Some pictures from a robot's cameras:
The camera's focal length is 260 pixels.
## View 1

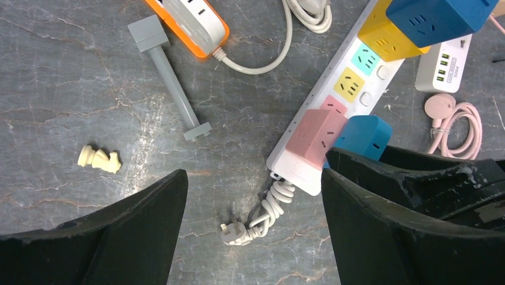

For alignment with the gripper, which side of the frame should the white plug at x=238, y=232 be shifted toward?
right
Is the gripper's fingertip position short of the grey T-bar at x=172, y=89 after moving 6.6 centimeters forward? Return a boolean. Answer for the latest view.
true
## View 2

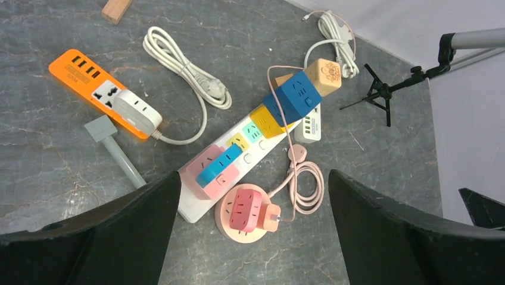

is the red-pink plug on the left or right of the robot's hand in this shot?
left
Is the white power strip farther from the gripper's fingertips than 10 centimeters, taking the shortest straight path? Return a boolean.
true
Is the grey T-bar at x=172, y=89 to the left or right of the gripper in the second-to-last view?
left
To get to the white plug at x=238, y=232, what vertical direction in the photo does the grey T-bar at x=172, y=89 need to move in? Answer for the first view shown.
down
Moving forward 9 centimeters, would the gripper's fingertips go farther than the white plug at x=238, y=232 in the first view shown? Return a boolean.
true
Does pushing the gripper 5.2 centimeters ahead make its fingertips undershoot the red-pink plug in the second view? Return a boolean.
true
